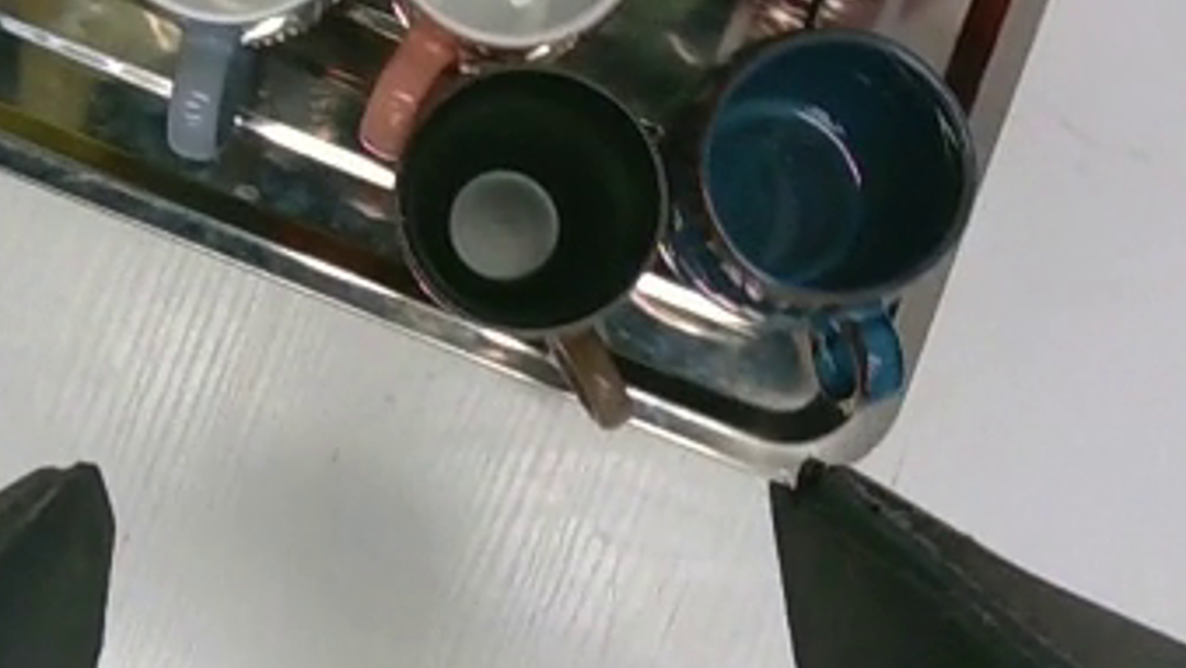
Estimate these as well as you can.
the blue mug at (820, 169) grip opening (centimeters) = 7.9
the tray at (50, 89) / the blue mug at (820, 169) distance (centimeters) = 23.4
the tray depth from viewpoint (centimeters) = 40.6
